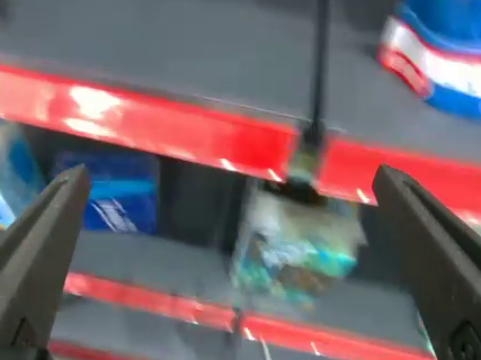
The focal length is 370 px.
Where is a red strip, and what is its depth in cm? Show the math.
Position in the image: (184, 132)
Endpoints: (60, 130), (71, 78)
Apparent span = sqrt((71 - 60)^2 + (130 - 78)^2) = 53 px
True span ≈ 4.1 cm
Distance from the camera = focal length * true span / apparent span = 370 * 4.1 / 53 = 28.6 cm
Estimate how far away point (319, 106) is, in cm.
26.4
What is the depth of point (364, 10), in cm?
32.6
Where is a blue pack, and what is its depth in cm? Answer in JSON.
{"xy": [121, 210], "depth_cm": 57.6}
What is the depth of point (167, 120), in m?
0.262
